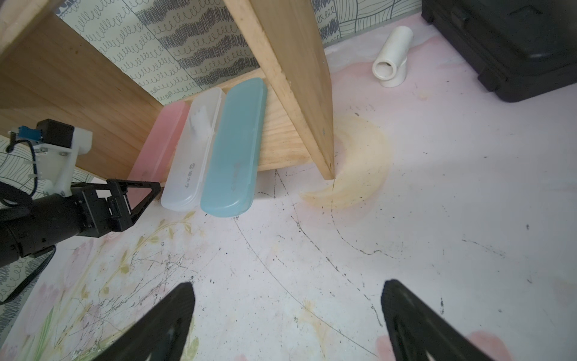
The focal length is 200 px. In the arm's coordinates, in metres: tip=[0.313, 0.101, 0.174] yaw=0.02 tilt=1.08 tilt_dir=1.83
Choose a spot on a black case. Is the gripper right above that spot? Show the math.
Black case: pixel (511, 38)
Spot straight below the gripper: (345, 304)
Gap right in the image ~ 0.213 m
Gap up in the image ~ 0.215 m
Image right, in the arm's axes = (cos(yaw), sin(yaw)) = (cos(0.02), sin(0.02)) = (1.000, 0.020)
Image up, in the arm's axes = (-sin(yaw), cos(yaw)) = (-0.020, 1.000)
Move = gap right * image right + gap up * image up = 0.213 * (1.000, 0.020) + 0.215 * (-0.020, 1.000) = (0.209, 0.219) m
Goal = tip + move = (0.313, 0.101) + (0.209, 0.219) = (0.522, 0.320) m
Distance to move = sqrt(0.209**2 + 0.219**2) = 0.303 m
Lined up (within 0.02 m)? 0.303 >= 0.02, so no
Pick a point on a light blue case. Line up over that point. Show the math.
Light blue case: pixel (227, 198)
Spot straight below the gripper: (345, 304)
Gap right in the image ~ -0.114 m
Gap up in the image ~ 0.103 m
Image right, in the arm's axes = (cos(yaw), sin(yaw)) = (cos(0.02), sin(0.02)) = (1.000, 0.020)
Image up, in the arm's axes = (-sin(yaw), cos(yaw)) = (-0.020, 1.000)
Move = gap right * image right + gap up * image up = -0.114 * (1.000, 0.020) + 0.103 * (-0.020, 1.000) = (-0.116, 0.101) m
Goal = tip + move = (0.313, 0.101) + (-0.116, 0.101) = (0.197, 0.202) m
Distance to move = sqrt((-0.116)**2 + 0.101**2) = 0.154 m
Lined up before the move (within 0.02 m)? 0.154 >= 0.02, so no
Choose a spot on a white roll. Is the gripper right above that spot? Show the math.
White roll: pixel (389, 65)
Spot straight below the gripper: (345, 304)
Gap right in the image ~ 0.110 m
Gap up in the image ~ 0.269 m
Image right, in the arm's axes = (cos(yaw), sin(yaw)) = (cos(0.02), sin(0.02)) = (1.000, 0.020)
Image up, in the arm's axes = (-sin(yaw), cos(yaw)) = (-0.020, 1.000)
Move = gap right * image right + gap up * image up = 0.110 * (1.000, 0.020) + 0.269 * (-0.020, 1.000) = (0.105, 0.271) m
Goal = tip + move = (0.313, 0.101) + (0.105, 0.271) = (0.418, 0.372) m
Distance to move = sqrt(0.105**2 + 0.271**2) = 0.291 m
Lined up (within 0.02 m)? 0.291 >= 0.02, so no
